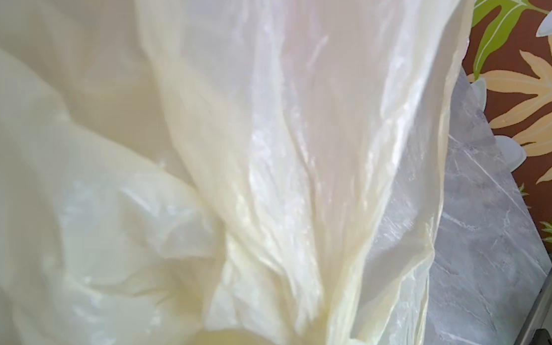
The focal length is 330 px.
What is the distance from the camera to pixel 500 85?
545 millimetres

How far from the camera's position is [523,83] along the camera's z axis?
51.6 centimetres

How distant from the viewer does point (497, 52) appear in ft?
1.774

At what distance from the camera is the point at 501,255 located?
1.286 ft

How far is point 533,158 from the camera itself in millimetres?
520

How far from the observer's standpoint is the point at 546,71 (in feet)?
1.598

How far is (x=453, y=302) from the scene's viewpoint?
0.306 m

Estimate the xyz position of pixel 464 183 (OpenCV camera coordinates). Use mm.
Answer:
(244, 14, 402)

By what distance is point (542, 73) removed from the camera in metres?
0.493

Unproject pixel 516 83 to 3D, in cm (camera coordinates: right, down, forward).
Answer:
(40.6, -14.0, 52.5)

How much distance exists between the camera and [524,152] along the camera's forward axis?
52.9cm

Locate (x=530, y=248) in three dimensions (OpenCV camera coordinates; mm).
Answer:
(381, 106, 446)
